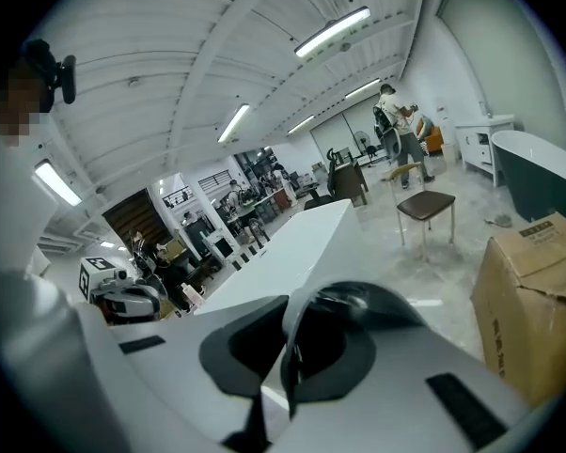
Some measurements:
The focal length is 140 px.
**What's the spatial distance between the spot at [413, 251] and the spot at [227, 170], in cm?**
approximately 567.3 cm

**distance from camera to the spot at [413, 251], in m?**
approximately 0.960 m

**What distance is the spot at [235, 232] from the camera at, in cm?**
approximately 426.3 cm

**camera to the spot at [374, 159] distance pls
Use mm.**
approximately 4696 mm

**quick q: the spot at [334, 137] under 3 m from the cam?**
no

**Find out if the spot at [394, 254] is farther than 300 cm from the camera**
no

